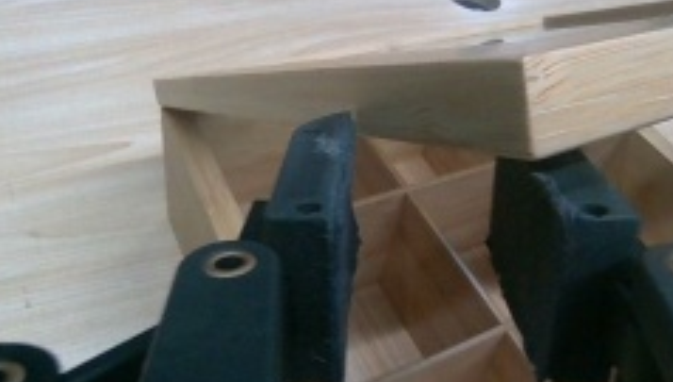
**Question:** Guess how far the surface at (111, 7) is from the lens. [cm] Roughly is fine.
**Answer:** The depth is 44 centimeters.

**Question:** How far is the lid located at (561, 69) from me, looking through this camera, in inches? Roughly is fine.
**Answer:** I'd say 3 inches.

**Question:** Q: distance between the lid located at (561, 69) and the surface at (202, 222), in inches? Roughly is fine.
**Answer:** Close to 7 inches.

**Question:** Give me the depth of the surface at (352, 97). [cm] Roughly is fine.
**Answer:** 12 centimeters.

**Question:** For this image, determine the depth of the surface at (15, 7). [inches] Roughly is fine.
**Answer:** The camera is 17 inches from the surface at (15, 7).

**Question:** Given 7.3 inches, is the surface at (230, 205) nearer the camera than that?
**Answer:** no

